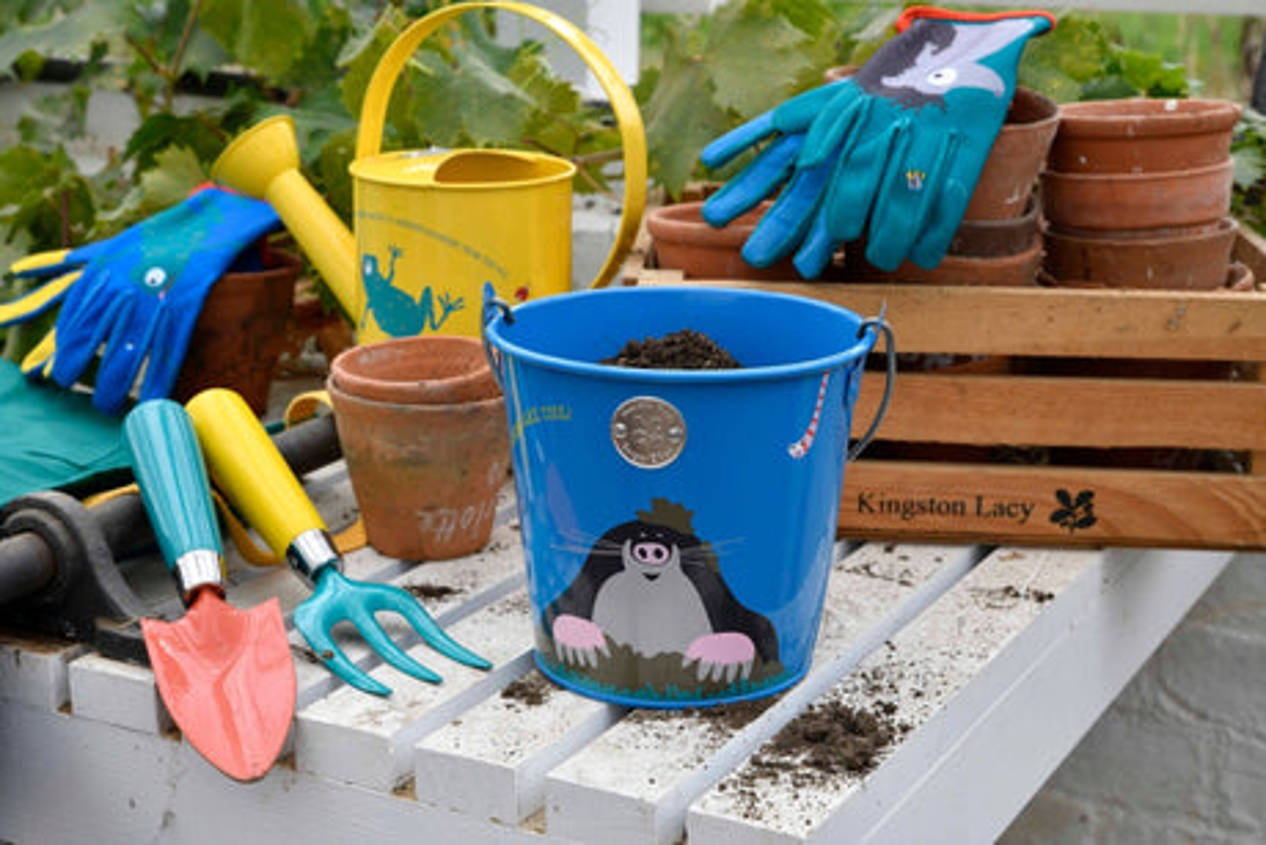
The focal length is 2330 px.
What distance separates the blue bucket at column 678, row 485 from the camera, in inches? About 35.2 inches.
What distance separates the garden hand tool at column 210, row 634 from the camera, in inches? About 38.4 inches.
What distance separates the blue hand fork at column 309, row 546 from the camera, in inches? About 40.4 inches.
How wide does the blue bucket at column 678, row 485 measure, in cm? About 16.4 centimetres.
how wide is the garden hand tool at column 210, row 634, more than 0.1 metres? No.
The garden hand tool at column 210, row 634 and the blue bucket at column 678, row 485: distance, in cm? About 22.0 centimetres.
